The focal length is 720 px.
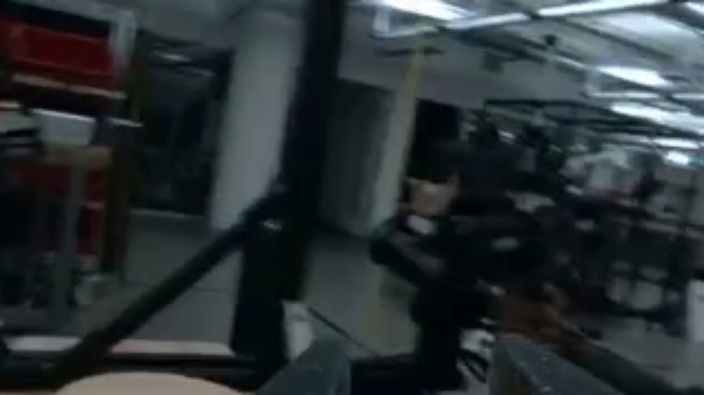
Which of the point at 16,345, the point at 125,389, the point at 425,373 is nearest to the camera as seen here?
the point at 125,389

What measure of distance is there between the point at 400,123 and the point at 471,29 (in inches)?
31.40

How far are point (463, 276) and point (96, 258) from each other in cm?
327.5

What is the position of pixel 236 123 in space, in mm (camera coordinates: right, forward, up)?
(-764, 4841, 486)

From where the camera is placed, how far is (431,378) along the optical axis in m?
0.954

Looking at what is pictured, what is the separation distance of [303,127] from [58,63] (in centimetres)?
355.8

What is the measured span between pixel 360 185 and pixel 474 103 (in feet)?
3.150

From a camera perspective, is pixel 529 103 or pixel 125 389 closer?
pixel 125 389

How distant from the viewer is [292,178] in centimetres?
83.0

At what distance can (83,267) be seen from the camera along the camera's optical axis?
3712 millimetres

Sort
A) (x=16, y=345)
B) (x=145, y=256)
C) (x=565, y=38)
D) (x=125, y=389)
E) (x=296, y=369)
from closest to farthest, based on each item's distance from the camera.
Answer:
(x=296, y=369) → (x=125, y=389) → (x=16, y=345) → (x=145, y=256) → (x=565, y=38)

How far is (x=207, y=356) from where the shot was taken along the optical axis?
34.89 inches

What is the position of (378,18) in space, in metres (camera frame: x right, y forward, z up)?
(0.182, 4.958, 1.200)

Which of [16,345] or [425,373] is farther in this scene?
[425,373]

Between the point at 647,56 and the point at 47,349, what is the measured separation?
477.6cm

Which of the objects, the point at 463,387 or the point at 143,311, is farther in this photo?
the point at 463,387

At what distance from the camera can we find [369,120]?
16.206 feet

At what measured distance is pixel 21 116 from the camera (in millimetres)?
580

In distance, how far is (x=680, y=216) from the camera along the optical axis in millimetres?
4581

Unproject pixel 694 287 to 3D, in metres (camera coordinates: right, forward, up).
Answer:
(2.178, 4.492, -0.574)

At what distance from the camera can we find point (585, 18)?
16.000 feet

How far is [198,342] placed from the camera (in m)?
0.970

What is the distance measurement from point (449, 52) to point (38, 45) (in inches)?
100.98
